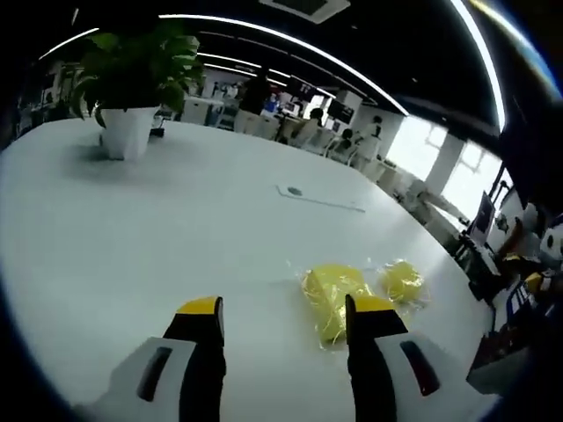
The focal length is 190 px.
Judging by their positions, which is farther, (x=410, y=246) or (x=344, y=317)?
(x=410, y=246)

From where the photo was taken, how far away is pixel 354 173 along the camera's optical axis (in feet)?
3.430

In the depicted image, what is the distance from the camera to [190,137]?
59.4 centimetres

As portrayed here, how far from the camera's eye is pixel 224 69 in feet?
14.556

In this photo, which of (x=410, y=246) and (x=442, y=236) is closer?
(x=410, y=246)

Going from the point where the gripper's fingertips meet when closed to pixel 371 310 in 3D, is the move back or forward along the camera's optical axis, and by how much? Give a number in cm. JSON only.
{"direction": "back", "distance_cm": 5.2}

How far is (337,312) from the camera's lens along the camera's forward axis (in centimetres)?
16.6

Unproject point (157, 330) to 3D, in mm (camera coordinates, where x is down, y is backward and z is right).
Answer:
(110, -115, -119)

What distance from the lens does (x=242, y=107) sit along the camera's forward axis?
7.710 ft

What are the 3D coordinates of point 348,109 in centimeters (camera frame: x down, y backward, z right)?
(-206.5, -320.9, 129.2)

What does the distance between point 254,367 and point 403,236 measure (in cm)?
57.0

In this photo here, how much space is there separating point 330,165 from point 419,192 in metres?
4.370

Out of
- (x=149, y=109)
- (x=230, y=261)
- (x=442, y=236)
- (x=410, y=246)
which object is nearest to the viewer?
(x=230, y=261)

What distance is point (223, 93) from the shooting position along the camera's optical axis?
15.043ft

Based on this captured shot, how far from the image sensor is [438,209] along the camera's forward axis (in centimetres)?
177.4

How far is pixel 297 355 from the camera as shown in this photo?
147mm

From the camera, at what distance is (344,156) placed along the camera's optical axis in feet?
10.408

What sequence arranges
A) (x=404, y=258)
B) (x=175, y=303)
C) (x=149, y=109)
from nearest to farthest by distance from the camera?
(x=175, y=303) → (x=149, y=109) → (x=404, y=258)

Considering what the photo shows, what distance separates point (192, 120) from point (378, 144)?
332.6 cm

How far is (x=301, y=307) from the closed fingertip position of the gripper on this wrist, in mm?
104

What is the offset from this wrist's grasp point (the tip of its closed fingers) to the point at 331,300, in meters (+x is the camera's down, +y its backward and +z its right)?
(0.043, -0.053, 0.051)

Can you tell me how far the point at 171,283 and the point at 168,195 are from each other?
0.180m

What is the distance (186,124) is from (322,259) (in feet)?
2.900

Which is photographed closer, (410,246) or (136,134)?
(136,134)

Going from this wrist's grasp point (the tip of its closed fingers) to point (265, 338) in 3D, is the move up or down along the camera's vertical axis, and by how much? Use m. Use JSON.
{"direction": "down", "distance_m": 0.078}

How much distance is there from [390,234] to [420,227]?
0.391 m

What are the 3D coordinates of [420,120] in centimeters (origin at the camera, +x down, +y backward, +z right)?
(-266.1, -391.3, 396.9)
